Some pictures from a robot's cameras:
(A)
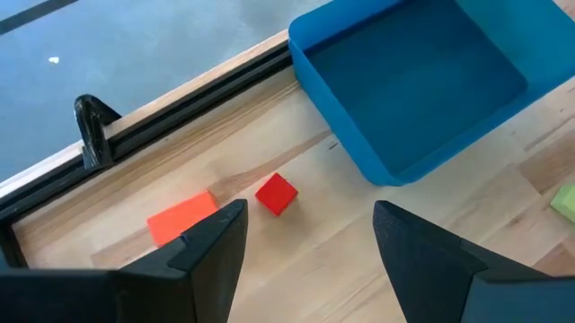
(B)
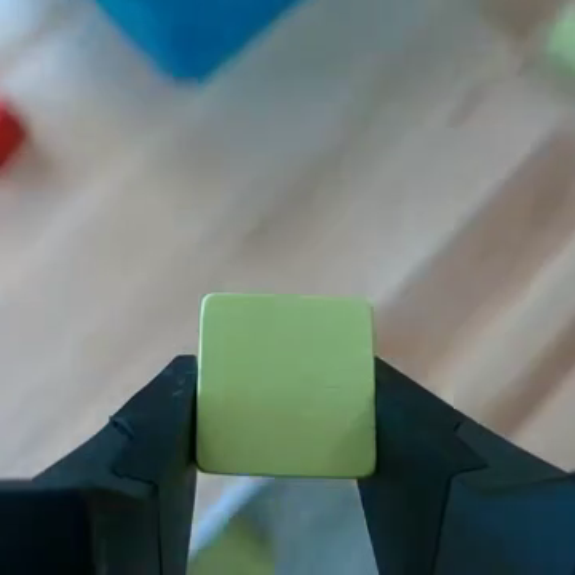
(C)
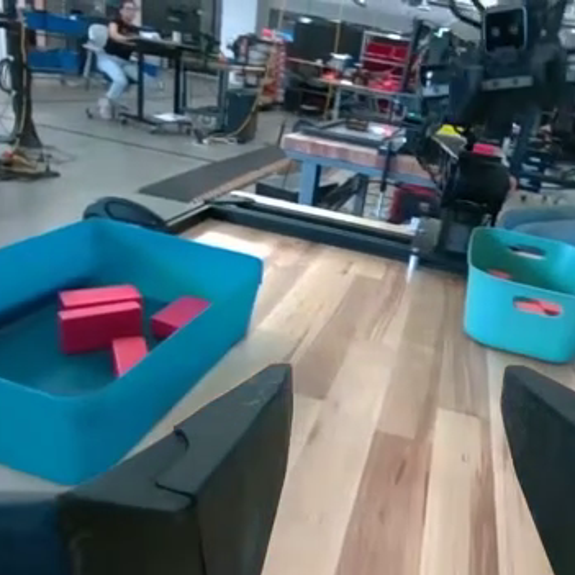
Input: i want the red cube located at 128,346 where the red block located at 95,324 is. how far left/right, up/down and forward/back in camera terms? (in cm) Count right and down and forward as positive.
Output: [-3.0, -1.6, +0.9]
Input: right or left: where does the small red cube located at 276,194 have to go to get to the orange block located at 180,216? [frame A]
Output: left
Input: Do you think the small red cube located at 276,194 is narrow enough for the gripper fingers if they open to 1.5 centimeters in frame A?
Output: Nope.
